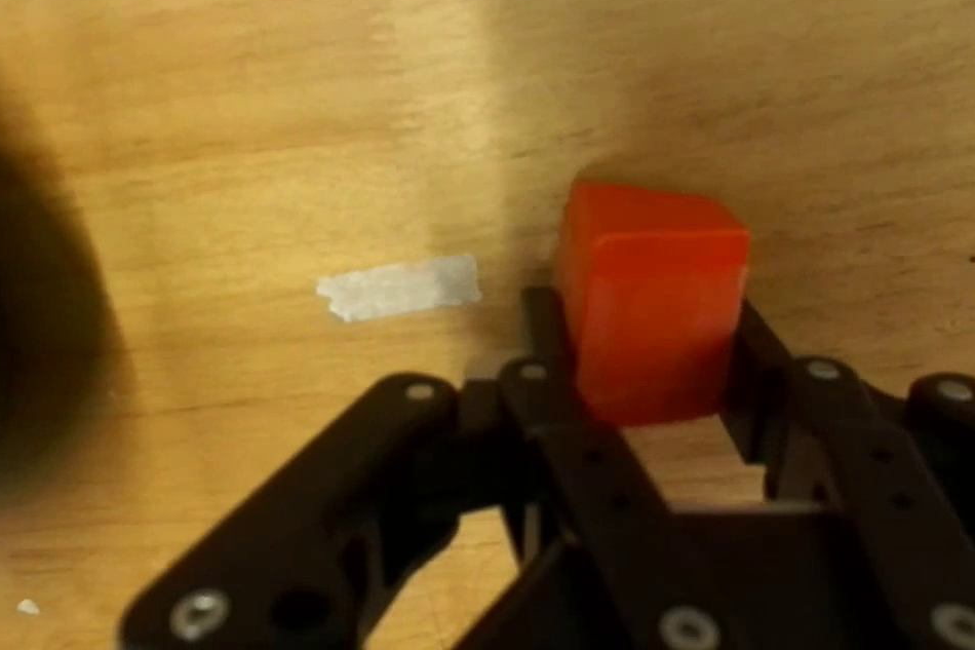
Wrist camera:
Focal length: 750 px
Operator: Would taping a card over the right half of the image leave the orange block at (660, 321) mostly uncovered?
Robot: No.
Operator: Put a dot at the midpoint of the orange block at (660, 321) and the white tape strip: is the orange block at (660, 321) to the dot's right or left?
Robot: Right.
